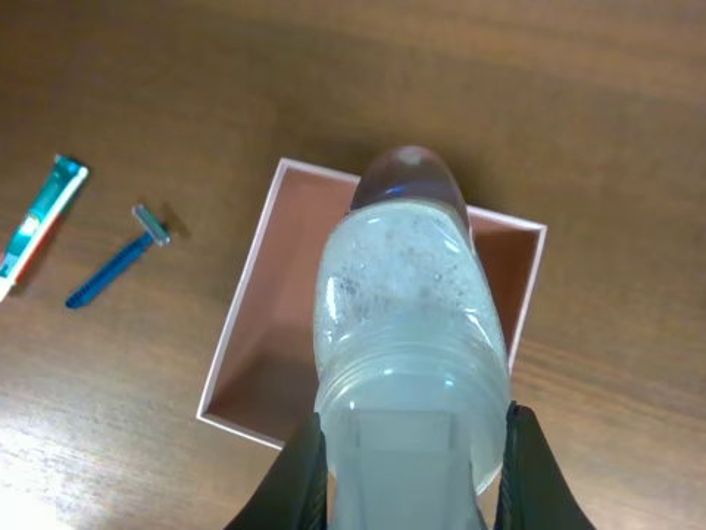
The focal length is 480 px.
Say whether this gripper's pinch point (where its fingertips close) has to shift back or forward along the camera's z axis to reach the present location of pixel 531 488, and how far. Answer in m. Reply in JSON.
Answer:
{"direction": "back", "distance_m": 0.032}

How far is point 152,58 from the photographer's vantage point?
48.5cm

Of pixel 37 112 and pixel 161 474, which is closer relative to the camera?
pixel 161 474

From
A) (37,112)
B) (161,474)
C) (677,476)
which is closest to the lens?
(677,476)

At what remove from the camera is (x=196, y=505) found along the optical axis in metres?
0.41

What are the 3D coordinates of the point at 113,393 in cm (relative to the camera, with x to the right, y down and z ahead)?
(-21.4, 11.6, 44.0)

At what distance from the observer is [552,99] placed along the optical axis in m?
0.42

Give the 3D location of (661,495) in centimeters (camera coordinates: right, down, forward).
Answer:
(24.2, 18.1, 35.8)

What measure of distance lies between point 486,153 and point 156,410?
0.37 m

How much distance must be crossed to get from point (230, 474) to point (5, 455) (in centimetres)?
21.3

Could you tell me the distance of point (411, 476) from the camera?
0.08 metres

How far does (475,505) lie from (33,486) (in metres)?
0.51

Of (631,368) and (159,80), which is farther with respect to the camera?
(159,80)

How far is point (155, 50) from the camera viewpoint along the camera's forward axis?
486mm

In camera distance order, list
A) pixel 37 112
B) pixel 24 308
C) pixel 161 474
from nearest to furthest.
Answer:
pixel 161 474 < pixel 24 308 < pixel 37 112

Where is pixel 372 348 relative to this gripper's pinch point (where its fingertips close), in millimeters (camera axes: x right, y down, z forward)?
(-1, -17, 4)

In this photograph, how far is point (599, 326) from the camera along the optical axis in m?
0.38

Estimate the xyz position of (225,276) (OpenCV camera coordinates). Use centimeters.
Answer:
(-11.4, 1.0, 43.9)

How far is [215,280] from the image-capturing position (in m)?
0.44

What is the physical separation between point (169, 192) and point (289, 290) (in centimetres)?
15.2

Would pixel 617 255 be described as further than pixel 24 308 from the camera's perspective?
No

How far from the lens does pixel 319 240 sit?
0.43 m

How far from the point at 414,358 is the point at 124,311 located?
41.9cm

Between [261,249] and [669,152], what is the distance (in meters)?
0.35

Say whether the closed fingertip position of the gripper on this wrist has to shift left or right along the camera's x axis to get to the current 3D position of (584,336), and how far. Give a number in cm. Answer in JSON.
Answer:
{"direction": "right", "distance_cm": 18.6}

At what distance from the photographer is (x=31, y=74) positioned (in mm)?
504

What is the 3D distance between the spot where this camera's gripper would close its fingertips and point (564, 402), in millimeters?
338
